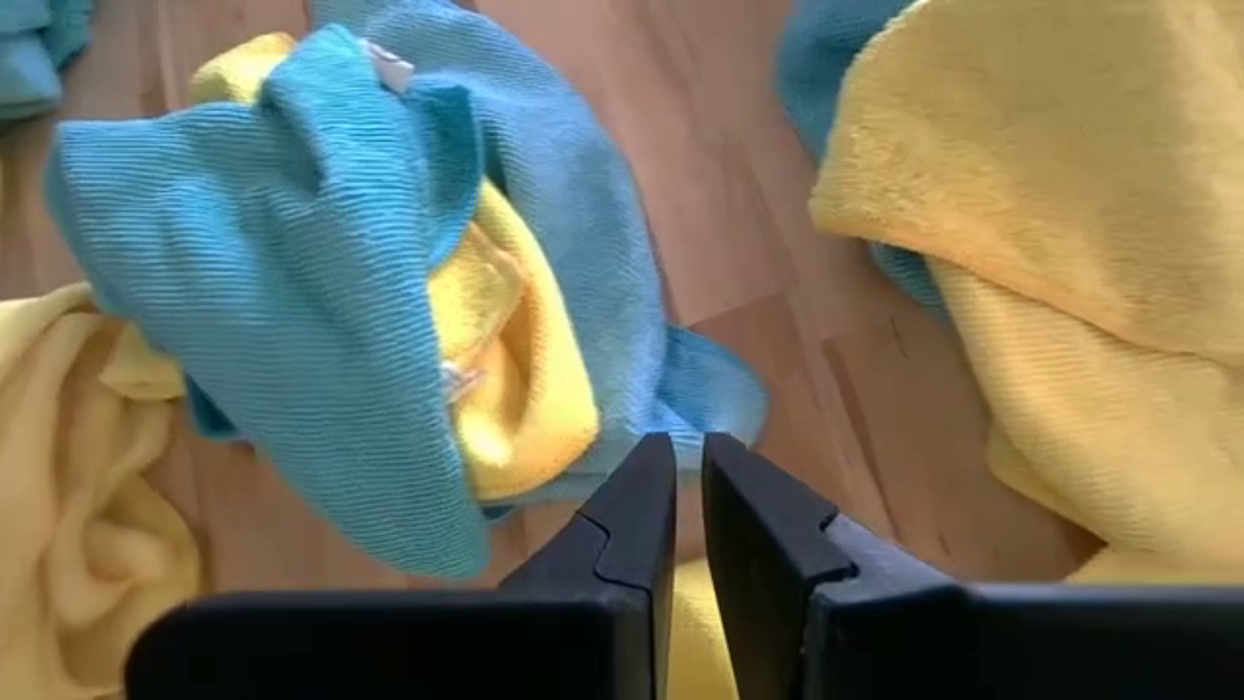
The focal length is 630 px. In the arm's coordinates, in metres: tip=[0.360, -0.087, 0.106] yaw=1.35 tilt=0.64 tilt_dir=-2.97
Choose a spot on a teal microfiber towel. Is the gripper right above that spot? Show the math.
Teal microfiber towel: at (809, 61)
Going straight down, the gripper lands at: (757, 476)
Gap right in the image ≈ 0.027 m
Gap up in the image ≈ 0.141 m
Image right, in the arm's axes = (cos(yaw), sin(yaw)) = (cos(1.35), sin(1.35)) = (0.219, 0.976)
Image up, in the arm's axes = (-sin(yaw), cos(yaw)) = (-0.976, 0.219)
Move = gap right × image right + gap up × image up = 0.027 × (0.219, 0.976) + 0.141 × (-0.976, 0.219) = (-0.132, 0.057) m
New position = tip + move = (0.360, -0.087) + (-0.132, 0.057) = (0.228, -0.030) m
Length of the move = √((-0.132)² + 0.057²) = 0.144 m
Lined up (within 0.02 m)? 0.144 ≥ 0.02, so no
